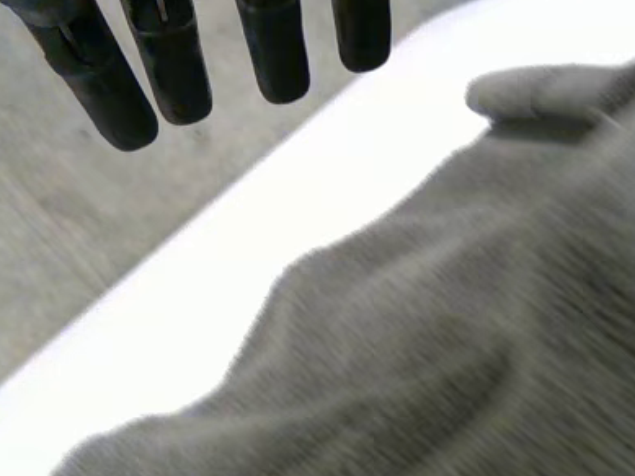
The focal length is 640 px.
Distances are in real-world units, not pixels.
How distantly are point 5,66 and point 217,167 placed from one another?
0.253 metres

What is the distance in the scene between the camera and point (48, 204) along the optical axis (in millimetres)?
733

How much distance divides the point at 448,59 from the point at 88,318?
1.740 ft

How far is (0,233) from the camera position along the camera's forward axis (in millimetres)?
706

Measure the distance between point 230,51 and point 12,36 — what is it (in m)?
0.252

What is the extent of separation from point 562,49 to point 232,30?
1.378 ft

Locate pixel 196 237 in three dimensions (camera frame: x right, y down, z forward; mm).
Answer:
(-137, 0, 753)

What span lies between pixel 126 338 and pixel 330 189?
246 mm

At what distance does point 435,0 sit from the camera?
1.051m

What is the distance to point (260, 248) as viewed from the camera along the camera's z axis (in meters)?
0.629

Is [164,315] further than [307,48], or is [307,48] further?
[307,48]

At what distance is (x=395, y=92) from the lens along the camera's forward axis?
2.693ft

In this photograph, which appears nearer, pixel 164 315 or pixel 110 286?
pixel 164 315

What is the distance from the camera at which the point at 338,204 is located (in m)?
0.621

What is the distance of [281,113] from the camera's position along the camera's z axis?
0.895m

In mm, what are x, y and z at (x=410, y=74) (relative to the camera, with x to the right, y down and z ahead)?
(123, -214, 853)

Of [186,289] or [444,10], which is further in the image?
[444,10]

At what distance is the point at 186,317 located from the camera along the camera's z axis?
582 millimetres

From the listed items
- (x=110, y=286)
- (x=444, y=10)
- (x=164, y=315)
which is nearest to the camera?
(x=164, y=315)

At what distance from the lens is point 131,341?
602mm

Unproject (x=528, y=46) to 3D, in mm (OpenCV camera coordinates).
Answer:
(232, -211, 706)

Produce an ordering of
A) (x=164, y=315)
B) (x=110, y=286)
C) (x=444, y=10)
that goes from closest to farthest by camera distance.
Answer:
1. (x=164, y=315)
2. (x=110, y=286)
3. (x=444, y=10)

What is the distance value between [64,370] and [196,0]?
47.7 centimetres
